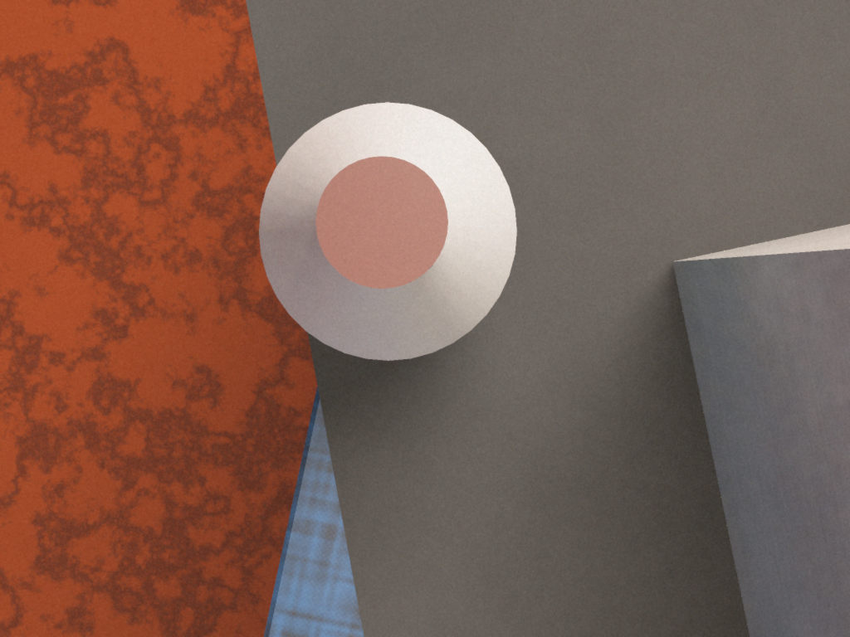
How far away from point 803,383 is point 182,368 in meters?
0.939

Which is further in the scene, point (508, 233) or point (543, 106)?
point (543, 106)

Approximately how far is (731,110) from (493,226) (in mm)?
179

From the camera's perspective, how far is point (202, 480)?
122.3cm

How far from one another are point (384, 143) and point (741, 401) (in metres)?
0.161

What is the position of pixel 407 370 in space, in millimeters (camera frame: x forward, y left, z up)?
(482, 7, -19)

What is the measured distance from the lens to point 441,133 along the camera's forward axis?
339 millimetres

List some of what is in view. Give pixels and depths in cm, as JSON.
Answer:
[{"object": "bottle", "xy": [388, 231], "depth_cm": 29.3}]

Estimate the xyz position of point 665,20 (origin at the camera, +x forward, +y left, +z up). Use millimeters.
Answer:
(478, -89, 110)

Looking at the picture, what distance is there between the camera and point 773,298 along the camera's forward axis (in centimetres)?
35.4

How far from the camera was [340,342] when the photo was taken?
346 mm

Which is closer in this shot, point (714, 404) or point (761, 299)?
point (761, 299)

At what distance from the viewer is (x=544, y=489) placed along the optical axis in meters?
0.483

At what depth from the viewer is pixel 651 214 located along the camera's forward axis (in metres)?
0.480

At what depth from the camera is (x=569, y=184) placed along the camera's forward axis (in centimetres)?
48.0

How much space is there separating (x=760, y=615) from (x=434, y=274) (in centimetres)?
21.5

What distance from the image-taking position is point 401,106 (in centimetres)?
34.7

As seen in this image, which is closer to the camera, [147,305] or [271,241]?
[271,241]
